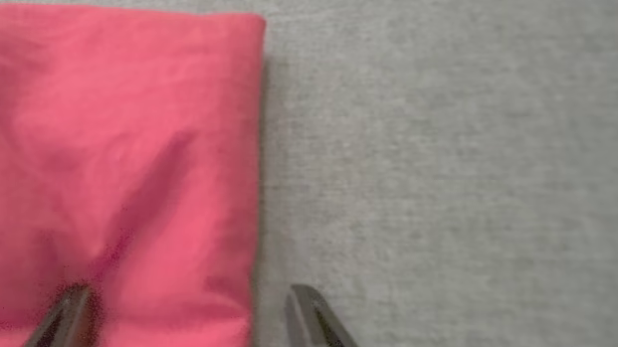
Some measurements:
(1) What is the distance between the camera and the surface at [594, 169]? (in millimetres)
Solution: It's 123 mm away.
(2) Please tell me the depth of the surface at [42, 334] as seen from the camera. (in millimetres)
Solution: The surface at [42, 334] sits about 80 mm away.
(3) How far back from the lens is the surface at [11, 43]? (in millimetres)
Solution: About 116 mm from the camera.
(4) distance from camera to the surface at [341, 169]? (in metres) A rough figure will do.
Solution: Around 0.13 m.
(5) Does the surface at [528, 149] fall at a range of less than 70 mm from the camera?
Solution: no
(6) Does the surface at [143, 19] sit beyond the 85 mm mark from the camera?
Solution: yes
